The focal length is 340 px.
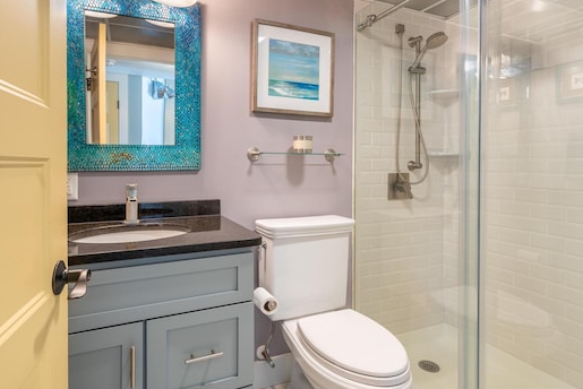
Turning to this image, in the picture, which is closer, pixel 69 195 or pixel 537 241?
pixel 69 195

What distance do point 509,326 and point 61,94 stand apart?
83.7 inches

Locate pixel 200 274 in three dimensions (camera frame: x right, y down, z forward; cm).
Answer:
(-29, 26, 108)

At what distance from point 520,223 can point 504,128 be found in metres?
0.50

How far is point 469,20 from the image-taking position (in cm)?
153

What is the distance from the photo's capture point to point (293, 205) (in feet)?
5.94

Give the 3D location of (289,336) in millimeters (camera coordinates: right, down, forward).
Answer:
(-11, 613, 1464)

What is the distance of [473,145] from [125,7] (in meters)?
1.61

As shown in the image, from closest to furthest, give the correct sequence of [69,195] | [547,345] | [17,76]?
[17,76]
[69,195]
[547,345]

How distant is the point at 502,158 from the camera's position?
5.86 ft

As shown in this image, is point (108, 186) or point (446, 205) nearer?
point (108, 186)

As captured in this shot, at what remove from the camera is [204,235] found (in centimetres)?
116

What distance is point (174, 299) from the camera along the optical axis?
1046 mm

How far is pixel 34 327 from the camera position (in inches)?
23.2

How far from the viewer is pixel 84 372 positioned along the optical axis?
95 centimetres

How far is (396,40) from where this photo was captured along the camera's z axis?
193 centimetres

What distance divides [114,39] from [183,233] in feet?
2.94

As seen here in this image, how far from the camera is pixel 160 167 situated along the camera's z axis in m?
1.52

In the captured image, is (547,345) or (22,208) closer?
(22,208)

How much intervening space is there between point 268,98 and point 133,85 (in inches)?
24.7

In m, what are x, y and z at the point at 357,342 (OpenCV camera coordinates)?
(0.25, 0.57, 1.31)

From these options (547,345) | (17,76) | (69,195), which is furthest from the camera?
(547,345)

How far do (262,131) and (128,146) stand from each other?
627 mm
